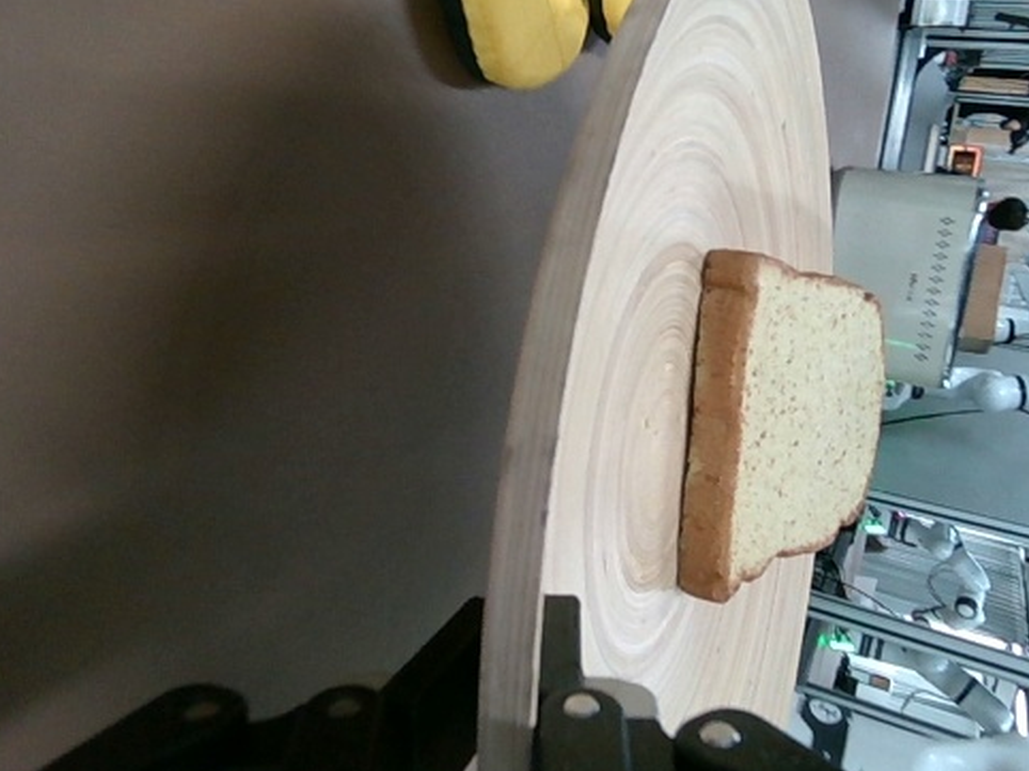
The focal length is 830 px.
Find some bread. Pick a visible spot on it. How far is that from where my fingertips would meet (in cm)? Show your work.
Where the fingertips would meet: pixel (511, 642), depth ≈ 16.4 cm
Bread: pixel (786, 394), depth ≈ 25.2 cm
Forward = object depth - fingertip depth = 25.2 - 16.4 = 8.8 cm
Right of the fingertips ≈ 7.8 cm
Down from the fingertips ≈ -4.3 cm
Straight-line distance = sqrt(forward^2 + right^2 + down^2) = sqrt(8.8^2 + 7.8^2 + (-4.3)^2) = 12.5 cm
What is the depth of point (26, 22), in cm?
14.5
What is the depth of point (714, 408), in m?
0.227
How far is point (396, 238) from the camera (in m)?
0.253
